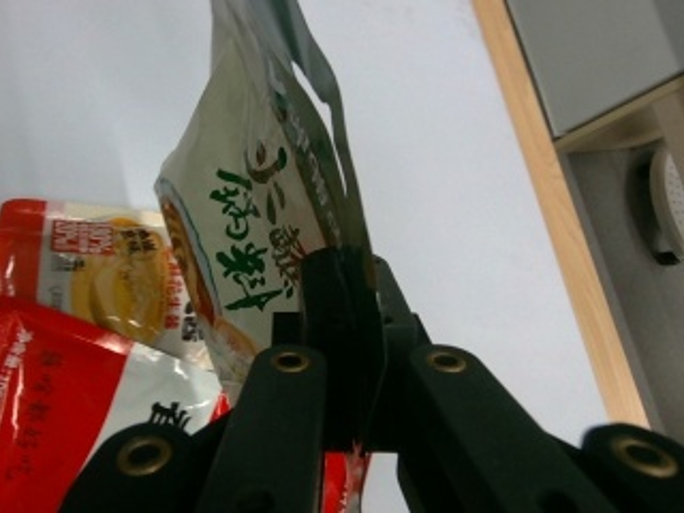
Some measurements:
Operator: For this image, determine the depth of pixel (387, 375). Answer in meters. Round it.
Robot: Around 0.08 meters
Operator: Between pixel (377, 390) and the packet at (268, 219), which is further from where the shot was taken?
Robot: The packet at (268, 219)
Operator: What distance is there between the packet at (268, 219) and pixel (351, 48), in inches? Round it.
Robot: Around 13 inches
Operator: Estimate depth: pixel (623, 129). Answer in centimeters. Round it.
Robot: Around 150 centimeters
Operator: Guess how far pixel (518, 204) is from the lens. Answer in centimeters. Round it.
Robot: Around 44 centimeters
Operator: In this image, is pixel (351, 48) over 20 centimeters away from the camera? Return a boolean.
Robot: True
